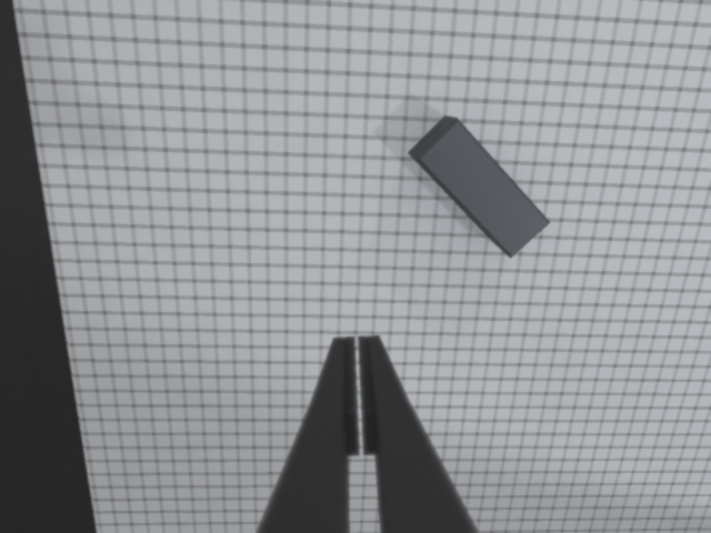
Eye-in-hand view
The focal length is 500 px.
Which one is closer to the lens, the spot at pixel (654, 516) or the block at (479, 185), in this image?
block at (479, 185)

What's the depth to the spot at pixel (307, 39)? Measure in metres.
0.214

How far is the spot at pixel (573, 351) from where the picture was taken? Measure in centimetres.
27.0

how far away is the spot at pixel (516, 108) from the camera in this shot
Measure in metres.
0.228

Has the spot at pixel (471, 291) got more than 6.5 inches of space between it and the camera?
Yes.

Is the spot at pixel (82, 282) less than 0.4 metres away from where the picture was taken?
Yes.

